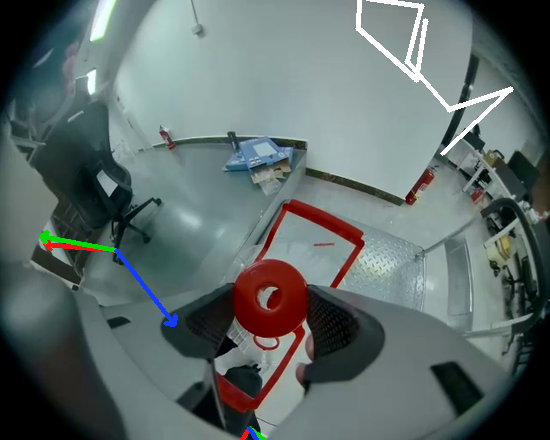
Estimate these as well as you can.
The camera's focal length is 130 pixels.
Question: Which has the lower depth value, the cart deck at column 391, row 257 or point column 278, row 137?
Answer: The cart deck at column 391, row 257.

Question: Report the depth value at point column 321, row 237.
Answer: ~73.4 cm.

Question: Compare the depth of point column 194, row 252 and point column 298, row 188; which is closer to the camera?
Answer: Point column 194, row 252.

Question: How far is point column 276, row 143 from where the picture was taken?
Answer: ~115.0 cm.

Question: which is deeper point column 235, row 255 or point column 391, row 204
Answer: Point column 391, row 204.

